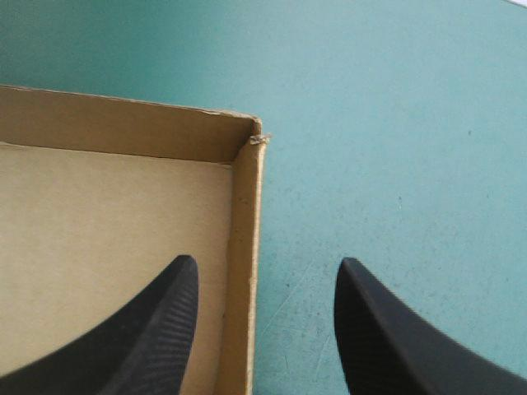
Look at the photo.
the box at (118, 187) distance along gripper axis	7.5in
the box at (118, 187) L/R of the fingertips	left
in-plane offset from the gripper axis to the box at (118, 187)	left by 4.5in / down by 1.8in
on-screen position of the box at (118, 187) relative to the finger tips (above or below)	above
